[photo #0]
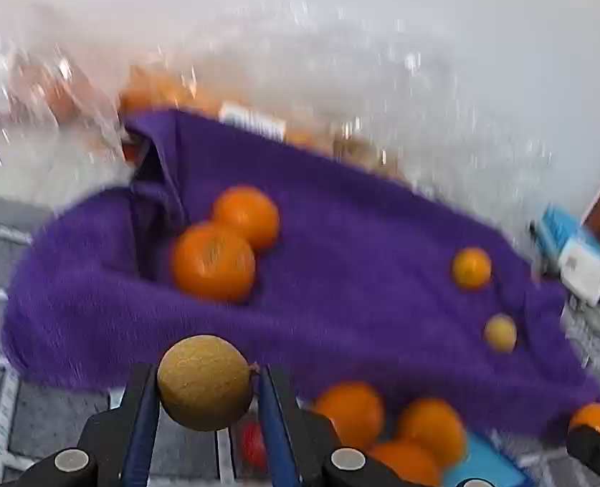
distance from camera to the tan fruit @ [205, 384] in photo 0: 0.104 m
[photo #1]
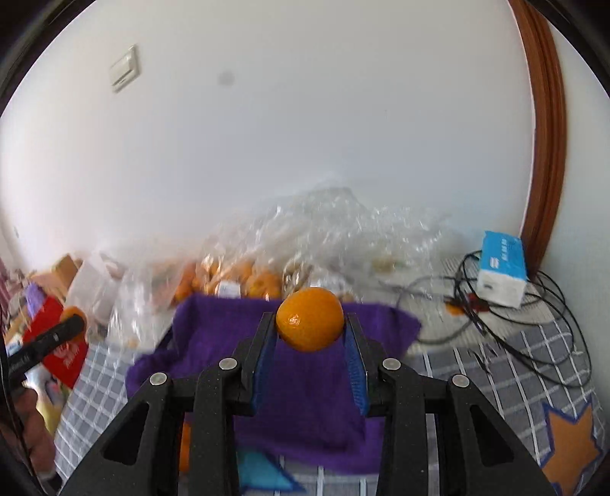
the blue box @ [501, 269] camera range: 0.277 m
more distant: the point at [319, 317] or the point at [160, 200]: the point at [160, 200]
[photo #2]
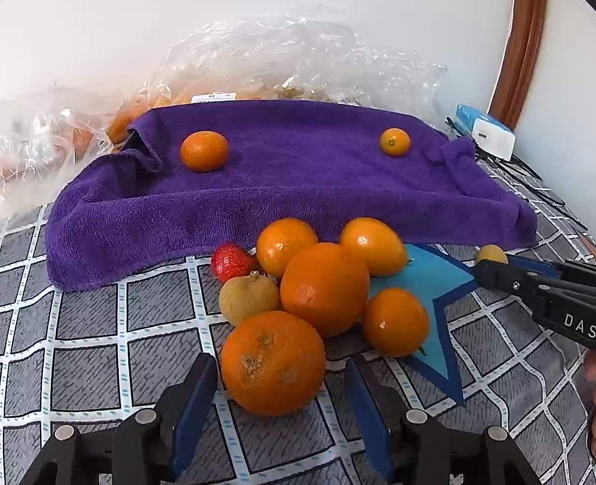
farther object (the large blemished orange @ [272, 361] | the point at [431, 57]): the point at [431, 57]
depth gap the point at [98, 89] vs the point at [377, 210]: 0.148 m
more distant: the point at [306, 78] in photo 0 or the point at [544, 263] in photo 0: the point at [544, 263] in photo 0
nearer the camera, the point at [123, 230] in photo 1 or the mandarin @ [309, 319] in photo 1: the mandarin @ [309, 319] in photo 1
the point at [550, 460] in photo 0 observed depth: 0.231 m
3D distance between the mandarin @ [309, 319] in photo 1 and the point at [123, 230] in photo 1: 0.642 m
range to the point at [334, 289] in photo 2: 0.114 m
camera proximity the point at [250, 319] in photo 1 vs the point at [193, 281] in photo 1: the point at [250, 319] in photo 1
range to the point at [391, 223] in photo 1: 0.334 m
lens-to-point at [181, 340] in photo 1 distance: 0.322 m
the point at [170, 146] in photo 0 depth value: 0.268 m
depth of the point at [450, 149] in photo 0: 0.456 m
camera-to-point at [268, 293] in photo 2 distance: 0.122 m
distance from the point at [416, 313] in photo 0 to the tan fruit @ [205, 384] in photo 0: 0.207 m
